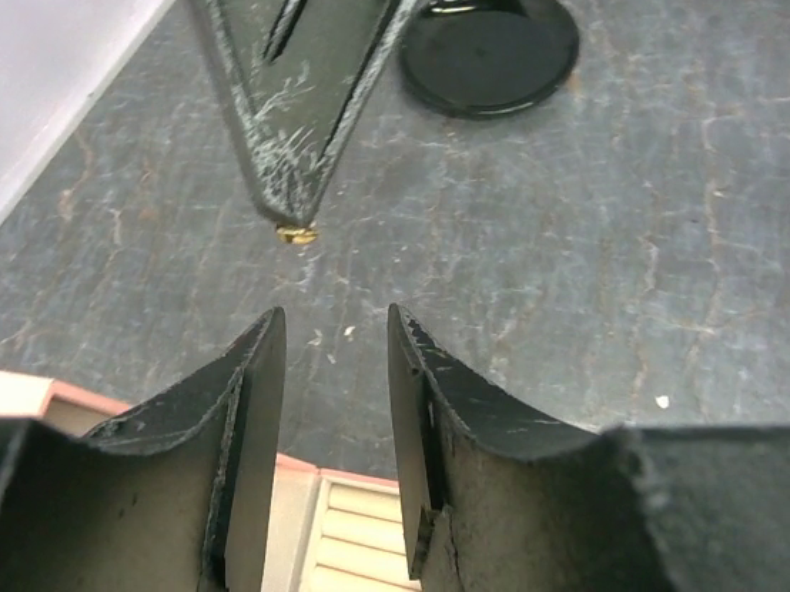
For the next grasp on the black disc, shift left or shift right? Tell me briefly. Easy: right.
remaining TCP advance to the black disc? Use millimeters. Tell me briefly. 356 mm or so.
